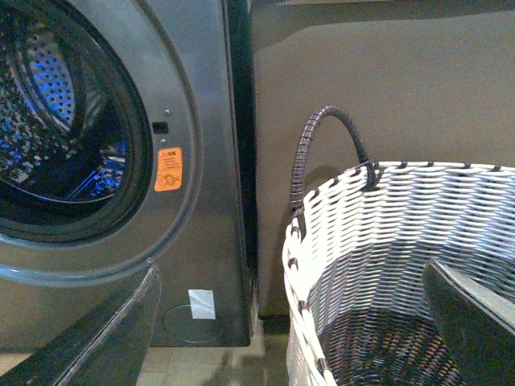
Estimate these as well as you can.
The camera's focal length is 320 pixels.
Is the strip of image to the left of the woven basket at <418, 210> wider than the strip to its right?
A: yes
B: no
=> A
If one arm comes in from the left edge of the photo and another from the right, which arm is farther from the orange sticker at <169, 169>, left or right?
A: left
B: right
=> B
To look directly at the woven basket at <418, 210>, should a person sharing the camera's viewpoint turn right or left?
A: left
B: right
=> B
